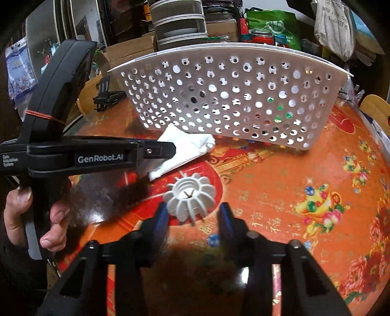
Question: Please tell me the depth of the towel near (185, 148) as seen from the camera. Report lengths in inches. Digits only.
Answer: 6.9

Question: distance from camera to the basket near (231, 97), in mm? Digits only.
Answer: 135

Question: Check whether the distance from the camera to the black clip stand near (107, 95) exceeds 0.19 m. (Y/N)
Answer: Y.

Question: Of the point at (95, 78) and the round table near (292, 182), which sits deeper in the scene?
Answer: point at (95, 78)

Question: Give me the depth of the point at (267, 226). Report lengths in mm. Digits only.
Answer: 119

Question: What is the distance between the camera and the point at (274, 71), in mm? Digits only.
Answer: 97

